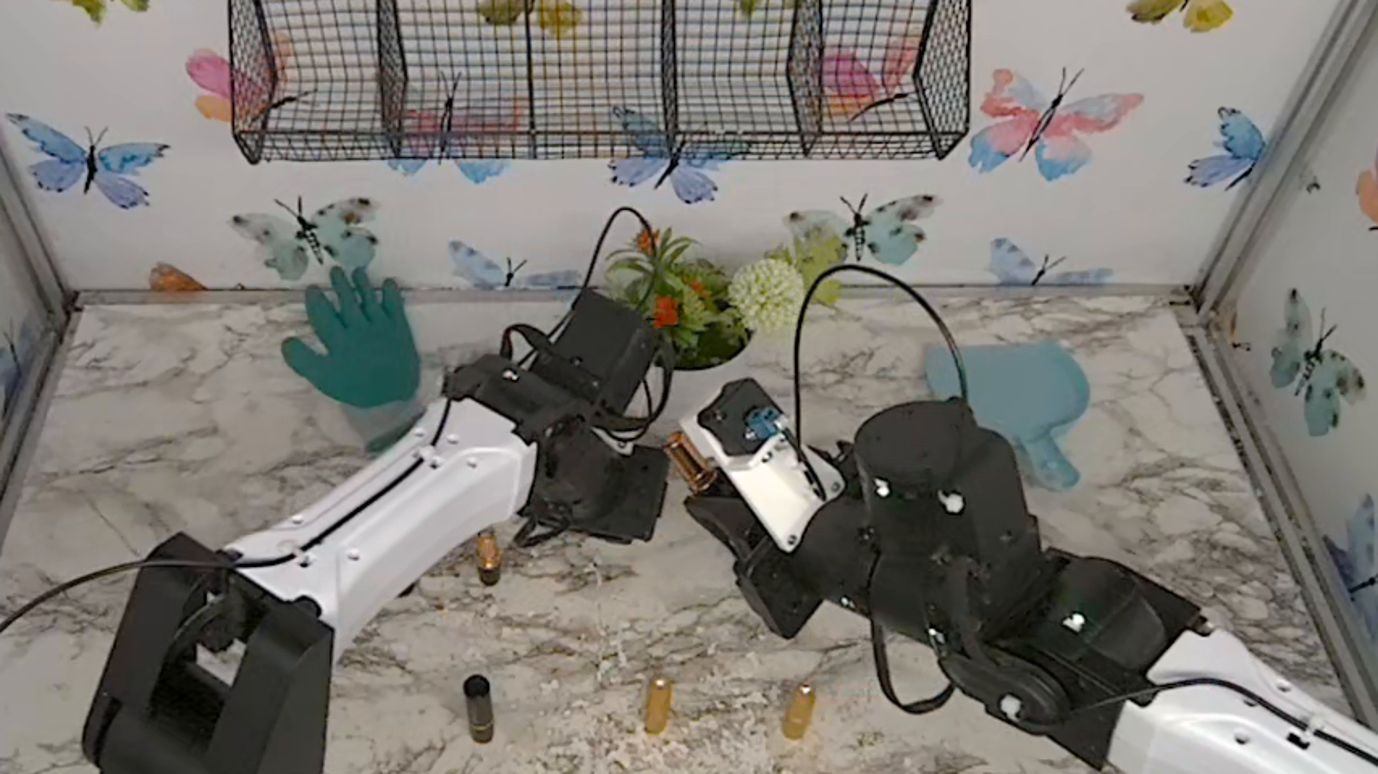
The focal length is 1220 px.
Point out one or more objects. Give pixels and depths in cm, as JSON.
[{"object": "black lipstick", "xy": [482, 716], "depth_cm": 90.7}]
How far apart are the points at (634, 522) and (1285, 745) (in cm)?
42.3
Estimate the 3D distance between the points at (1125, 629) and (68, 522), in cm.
87.7
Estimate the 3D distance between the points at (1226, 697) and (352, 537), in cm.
38.3
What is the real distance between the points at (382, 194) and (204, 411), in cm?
26.8
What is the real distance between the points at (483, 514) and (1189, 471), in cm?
75.2
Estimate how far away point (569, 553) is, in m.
1.041
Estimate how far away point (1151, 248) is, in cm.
123.3
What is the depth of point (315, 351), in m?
1.187
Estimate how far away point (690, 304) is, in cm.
97.3
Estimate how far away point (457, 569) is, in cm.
102.9
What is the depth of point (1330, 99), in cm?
105.8
